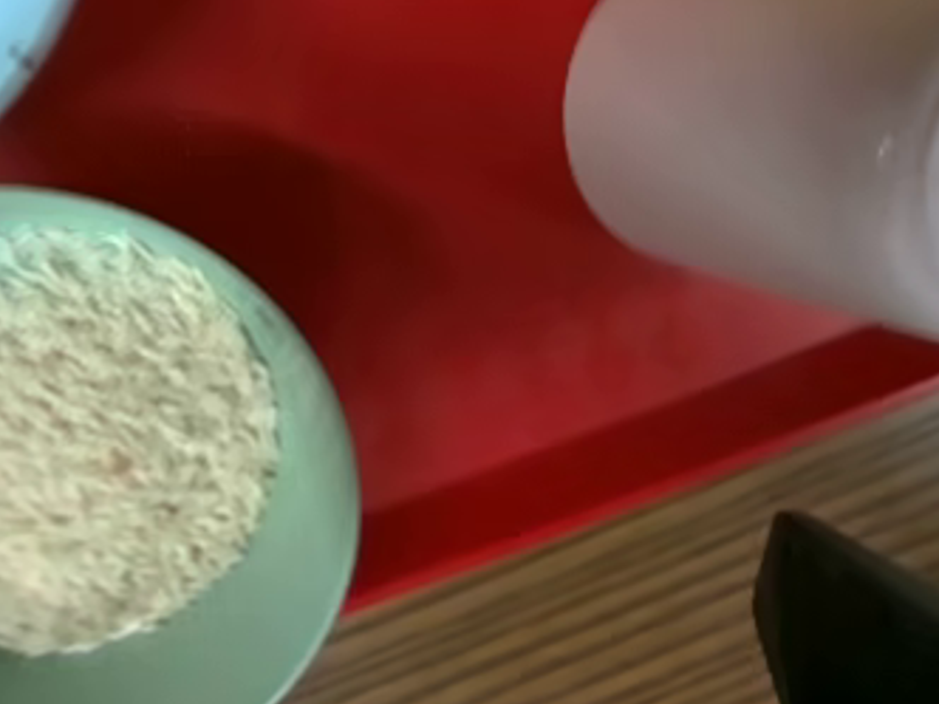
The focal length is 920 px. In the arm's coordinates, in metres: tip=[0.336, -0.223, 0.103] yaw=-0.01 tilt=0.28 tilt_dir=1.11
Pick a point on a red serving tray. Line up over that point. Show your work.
Red serving tray: pixel (298, 89)
Going straight down, the gripper lands at: (282, 330)
Error right in the picture ~ 0.006 m
Error up in the picture ~ 0.043 m
Picture right, in the arm's axes = (cos(yaw), sin(yaw)) = (cos(-0.01), sin(-0.01)) = (1.000, -0.010)
Picture up, in the arm's axes = (-sin(yaw), cos(yaw)) = (0.010, 1.000)
Move = error right * picture right + error up * picture up = 0.006 * (1.000, -0.010) + 0.043 * (0.010, 1.000) = (0.006, 0.043) m
New position = tip + move = (0.336, -0.223) + (0.006, 0.043) = (0.342, -0.180) m
Distance to move = sqrt(0.006**2 + 0.043**2) = 0.043 m
Lined up already (within 0.02 m)? 0.043 >= 0.02, so no
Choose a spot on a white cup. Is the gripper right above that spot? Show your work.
White cup: pixel (895, 131)
Going straight down, the gripper lands at: (282, 330)
Error right in the picture ~ 0.079 m
Error up in the picture ~ 0.042 m
Picture right, in the arm's axes = (cos(yaw), sin(yaw)) = (cos(-0.01), sin(-0.01)) = (1.000, -0.010)
Picture up, in the arm's axes = (-sin(yaw), cos(yaw)) = (0.010, 1.000)
Move = error right * picture right + error up * picture up = 0.079 * (1.000, -0.010) + 0.042 * (0.010, 1.000) = (0.079, 0.041) m
New position = tip + move = (0.336, -0.223) + (0.079, 0.041) = (0.415, -0.182) m
Distance to move = sqrt(0.079**2 + 0.041**2) = 0.089 m
Lined up (within 0.02 m)? 0.089 >= 0.02, so no
